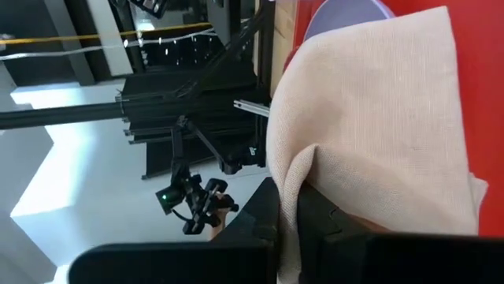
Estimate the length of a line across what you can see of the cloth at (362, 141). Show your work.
Physical size ≈ 10.7 cm
Endpoints: (337, 29), (381, 224)
Size in the image = sqrt((381 - 337)^2 + (224 - 29)^2) = 200 px
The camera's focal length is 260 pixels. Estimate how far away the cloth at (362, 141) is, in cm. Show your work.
Depth = focal length * physical size / size in the image = 260 * 10.7 / 200 = 13.9 cm
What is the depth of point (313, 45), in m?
0.14
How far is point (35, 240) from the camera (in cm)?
298.4
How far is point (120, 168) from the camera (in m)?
3.19
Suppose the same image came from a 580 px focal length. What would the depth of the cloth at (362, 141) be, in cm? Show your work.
Depth = focal length * physical size / size in the image = 580 * 10.7 / 200 = 31.0 cm
